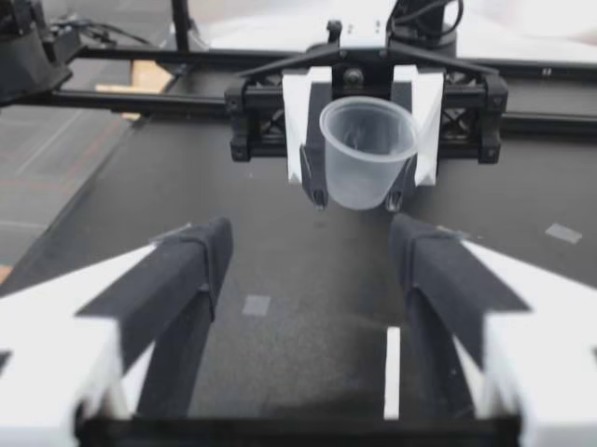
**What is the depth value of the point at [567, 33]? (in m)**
That's 1.006 meters.

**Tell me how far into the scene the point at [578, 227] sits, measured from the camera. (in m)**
I'd estimate 0.546 meters.

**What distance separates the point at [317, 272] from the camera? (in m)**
Roughly 0.493 meters.

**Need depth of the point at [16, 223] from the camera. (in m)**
I'd estimate 1.724 meters.

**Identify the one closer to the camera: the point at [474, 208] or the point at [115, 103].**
The point at [474, 208] is in front.

